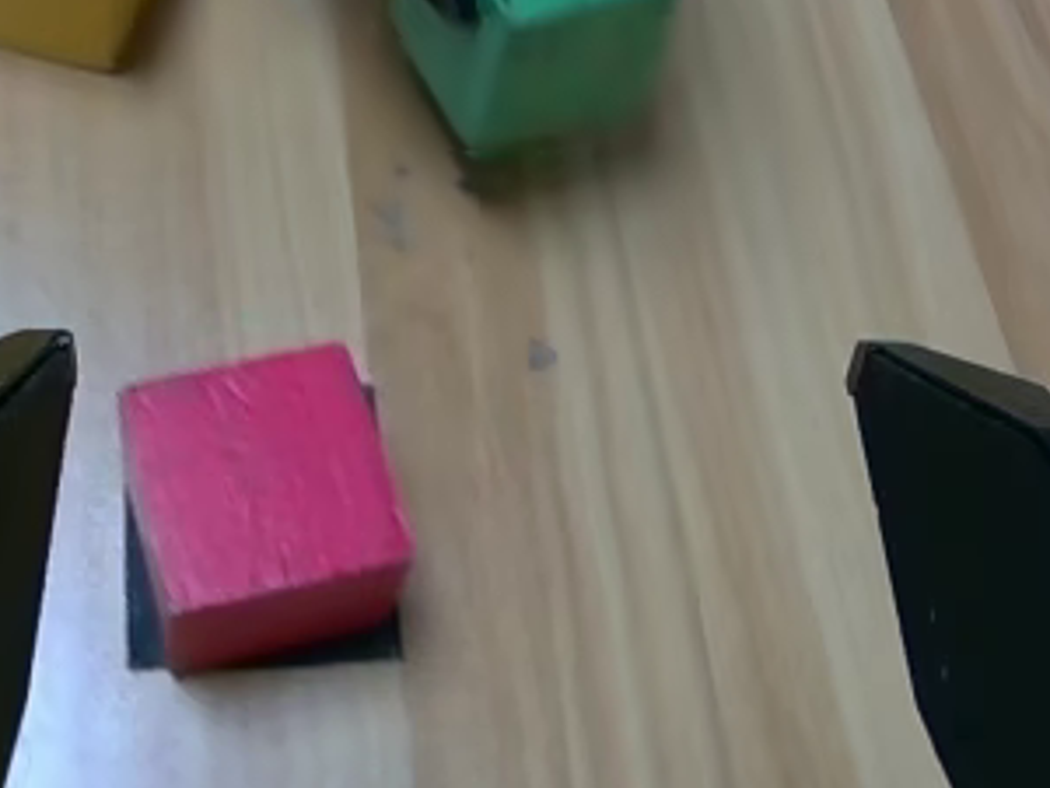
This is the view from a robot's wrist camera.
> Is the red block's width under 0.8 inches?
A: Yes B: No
B
